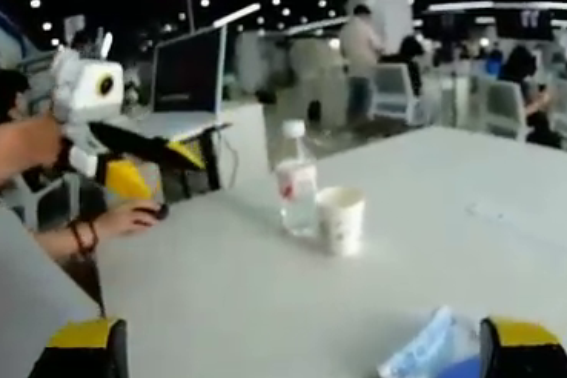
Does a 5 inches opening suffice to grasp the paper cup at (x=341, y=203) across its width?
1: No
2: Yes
2
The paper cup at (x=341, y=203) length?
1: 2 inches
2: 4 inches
2
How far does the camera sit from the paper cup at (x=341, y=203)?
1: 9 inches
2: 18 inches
2
